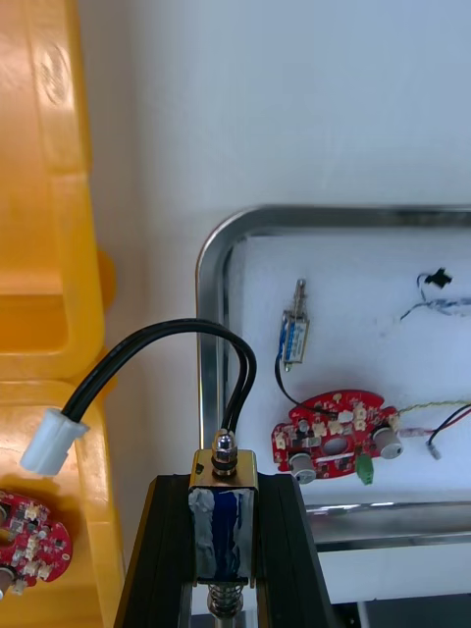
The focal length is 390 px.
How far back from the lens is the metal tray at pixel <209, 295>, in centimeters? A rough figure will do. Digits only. 21
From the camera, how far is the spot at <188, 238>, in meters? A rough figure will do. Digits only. 0.23
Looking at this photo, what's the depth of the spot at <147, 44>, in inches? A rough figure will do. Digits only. 8
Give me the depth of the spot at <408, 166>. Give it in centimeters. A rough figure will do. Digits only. 22
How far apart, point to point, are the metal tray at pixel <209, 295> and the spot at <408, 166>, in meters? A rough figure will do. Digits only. 0.14
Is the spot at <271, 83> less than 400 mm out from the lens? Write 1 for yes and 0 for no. 1
